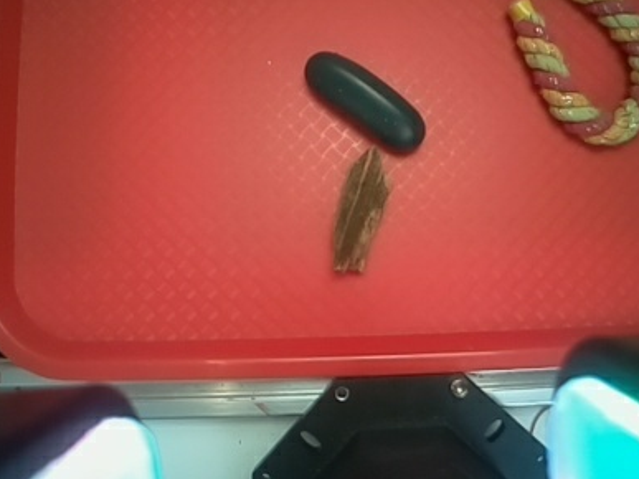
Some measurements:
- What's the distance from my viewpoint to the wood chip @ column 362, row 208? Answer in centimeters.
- 28.1 cm
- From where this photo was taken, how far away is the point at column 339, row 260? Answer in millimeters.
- 276 mm
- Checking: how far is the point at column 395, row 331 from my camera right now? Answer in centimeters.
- 28.9 cm
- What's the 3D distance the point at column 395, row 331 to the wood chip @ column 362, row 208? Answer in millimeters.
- 67 mm
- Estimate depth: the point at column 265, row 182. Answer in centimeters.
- 29.7 cm
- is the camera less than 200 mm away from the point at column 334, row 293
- no
